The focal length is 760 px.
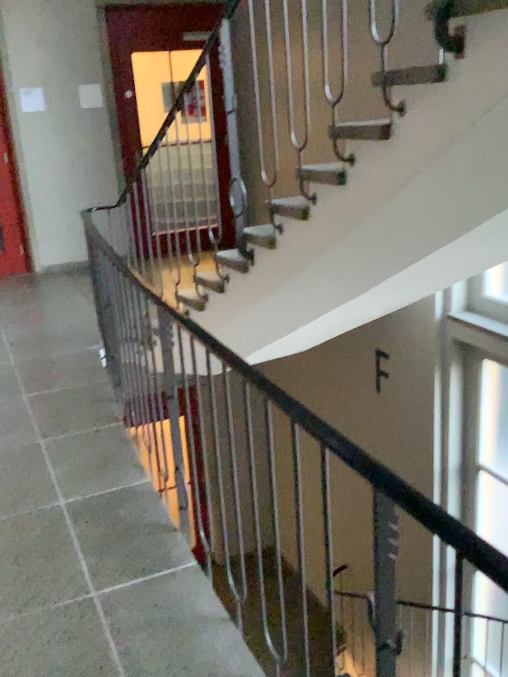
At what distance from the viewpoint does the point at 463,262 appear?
3.32m

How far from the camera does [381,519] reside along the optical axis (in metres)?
1.36

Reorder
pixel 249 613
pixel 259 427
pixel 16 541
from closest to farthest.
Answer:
pixel 259 427, pixel 249 613, pixel 16 541

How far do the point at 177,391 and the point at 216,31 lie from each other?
5.73 ft

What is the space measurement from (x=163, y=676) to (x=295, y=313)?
1.94m

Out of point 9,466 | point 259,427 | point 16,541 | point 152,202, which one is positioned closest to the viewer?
point 259,427

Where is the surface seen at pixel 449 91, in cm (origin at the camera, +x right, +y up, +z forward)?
(54, 69, 211)

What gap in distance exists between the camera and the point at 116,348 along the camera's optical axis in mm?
3795

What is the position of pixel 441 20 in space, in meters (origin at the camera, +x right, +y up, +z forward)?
(0.50, 0.85, 2.02)

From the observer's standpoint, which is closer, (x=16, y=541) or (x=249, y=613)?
(x=249, y=613)

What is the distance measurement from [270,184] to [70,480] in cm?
155

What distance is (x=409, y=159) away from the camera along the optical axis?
2357mm

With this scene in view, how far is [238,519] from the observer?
208 cm

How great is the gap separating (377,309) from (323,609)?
8.33 ft

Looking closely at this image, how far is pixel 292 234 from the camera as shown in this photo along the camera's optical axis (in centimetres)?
315

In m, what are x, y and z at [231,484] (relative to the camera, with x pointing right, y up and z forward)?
(-0.06, -0.40, 2.09)

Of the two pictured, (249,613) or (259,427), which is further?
(249,613)

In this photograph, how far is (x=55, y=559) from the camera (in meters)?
2.76

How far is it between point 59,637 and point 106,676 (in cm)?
25

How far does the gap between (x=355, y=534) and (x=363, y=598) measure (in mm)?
123

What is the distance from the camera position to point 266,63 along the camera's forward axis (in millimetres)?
2950

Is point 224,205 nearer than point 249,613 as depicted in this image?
No

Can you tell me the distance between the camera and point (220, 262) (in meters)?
3.78
